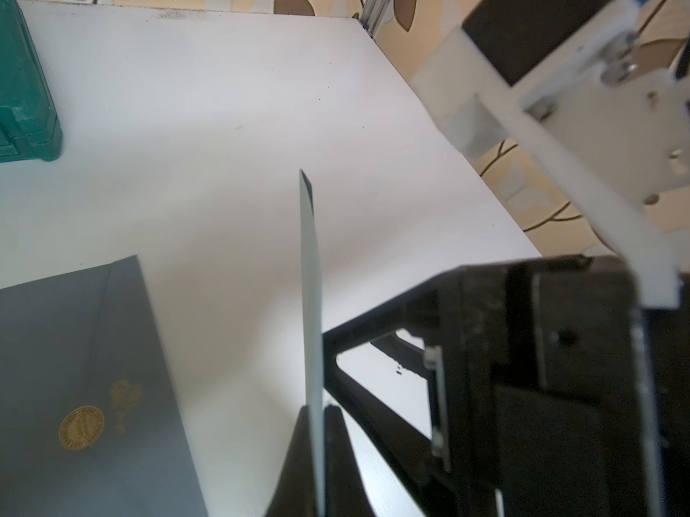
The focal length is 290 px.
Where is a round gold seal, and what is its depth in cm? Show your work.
Pixel: (82, 426)
Endpoints: (68, 414), (95, 441)
Apparent span = √((95 - 68)² + (441 - 414)²) = 38 px
Real span ≈ 2.5 cm
Depth = focal length · real span / apparent span = 290 · 2.5 / 38 = 19.1 cm
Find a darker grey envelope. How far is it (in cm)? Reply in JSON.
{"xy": [61, 345], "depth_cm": 21.1}
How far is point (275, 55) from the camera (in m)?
0.453
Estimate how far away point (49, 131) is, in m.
0.242
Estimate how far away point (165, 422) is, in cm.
21.4
